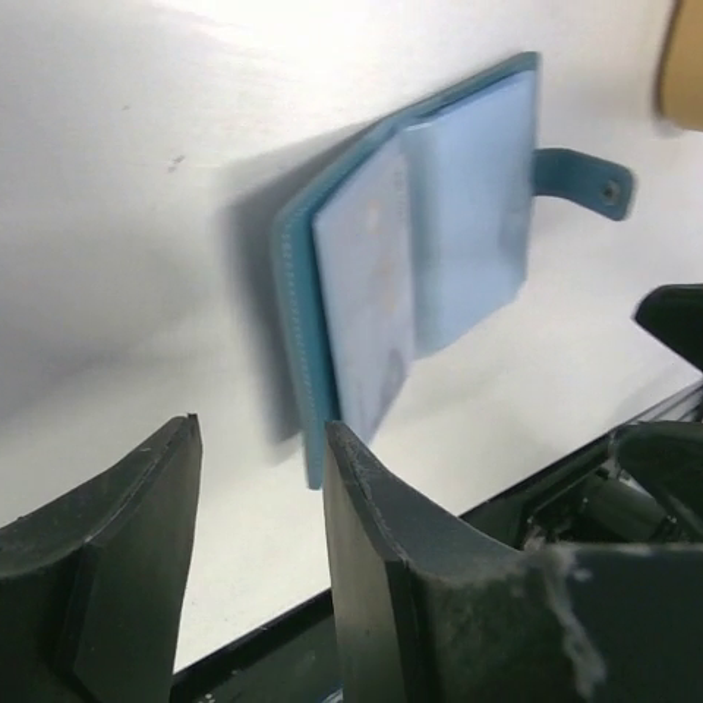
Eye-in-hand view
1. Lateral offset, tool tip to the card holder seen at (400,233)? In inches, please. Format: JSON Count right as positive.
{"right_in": 1.7}
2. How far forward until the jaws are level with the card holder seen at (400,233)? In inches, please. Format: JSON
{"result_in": 3.4}
